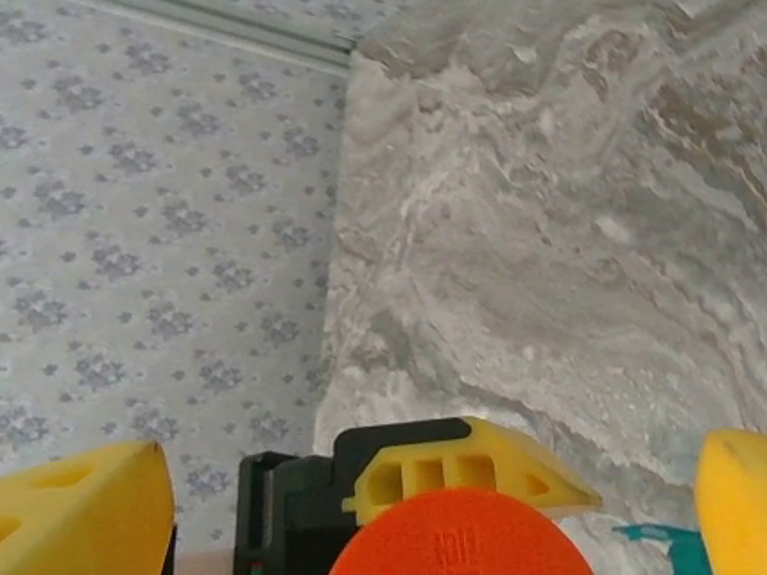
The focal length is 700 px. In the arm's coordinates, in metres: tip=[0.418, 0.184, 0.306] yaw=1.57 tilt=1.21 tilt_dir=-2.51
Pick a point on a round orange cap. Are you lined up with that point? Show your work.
Round orange cap: at (461, 561)
Where the gripper would land if lowered straight down: right of the image
Gap right in the image ≈ -0.024 m
Gap up in the image ≈ -0.013 m
Image right, in the arm's axes = (cos(yaw), sin(yaw)) = (cos(1.57), sin(1.57)) = (0.001, 1.000)
Image up, in the arm's axes = (-sin(yaw), cos(yaw)) = (-1.000, 0.001)
Move = gap right × image right + gap up × image up = -0.024 × (0.001, 1.000) + (-0.013) × (-1.000, 0.001) = (0.013, -0.024) m
Target = tip + move = (0.418, 0.184) + (0.013, -0.024) = (0.431, 0.160) m
Length of the move = √(0.013² + (-0.024)²) = 0.027 m
Lined up (within 0.02 m)? 0.027 ≥ 0.02, so no
